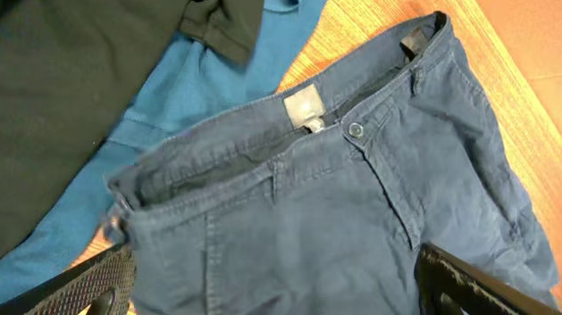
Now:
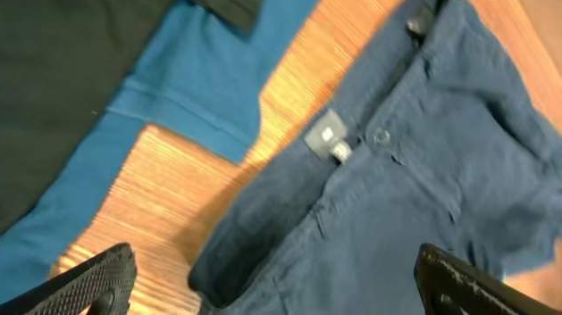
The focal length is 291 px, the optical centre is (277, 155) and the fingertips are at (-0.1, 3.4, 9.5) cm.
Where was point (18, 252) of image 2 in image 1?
[12, 280]
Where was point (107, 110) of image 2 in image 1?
[107, 139]
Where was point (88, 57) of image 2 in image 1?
[89, 90]
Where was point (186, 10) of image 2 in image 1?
[185, 45]
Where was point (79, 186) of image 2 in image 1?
[75, 213]
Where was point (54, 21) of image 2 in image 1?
[58, 57]
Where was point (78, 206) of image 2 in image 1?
[73, 234]
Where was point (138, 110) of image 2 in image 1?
[136, 138]
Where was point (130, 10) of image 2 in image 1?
[132, 46]
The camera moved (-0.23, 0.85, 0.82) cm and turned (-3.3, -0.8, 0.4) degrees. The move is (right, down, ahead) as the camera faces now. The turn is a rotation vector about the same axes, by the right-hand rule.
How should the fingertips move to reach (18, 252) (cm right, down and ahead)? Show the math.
In image 1: (12, 280)
Lens distortion: small, but the point shifts too little to triangulate reliably
Depth ≈ 17.6 cm
Right of the camera ≈ -15.9 cm
Down from the camera ≈ 6.0 cm
From the fingertips = (right, down, depth) - fingertips = (-15.9, 6.0, 17.6) - (-0.1, 3.4, 9.5) = (-15.8, 2.6, 8.1) cm
Is that point where the fingertips would close? no
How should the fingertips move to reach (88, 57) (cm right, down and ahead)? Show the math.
In image 1: (89, 90)
Lens distortion: small
Without the rotation = (89, 90) rotated by (3.3, 0.8, -0.4) degrees = (92, 74)
Shift in y = 74 - 57 = 17 px
Pixels from centre = 74 - 155 = -81 px
Depth = (focal length × move down - pixels from centre × move ahead) / shift = (291 × 0.85 - (-81) × 0.82) / 17 = (247.35 - (-66.42)) / 17 = 313.77 / 17 = 18.5 cm
Right of the camera ≈ -12.3 cm
Down from the camera ≈ -6.3 cm
From the fingertips = (right, down, depth) - fingertips = (-12.3, -6.3, 18.5) - (-0.1, 3.4, 9.5) = (-12.2, -9.7, 9.0) cm
Is that point where the fingertips would close? no
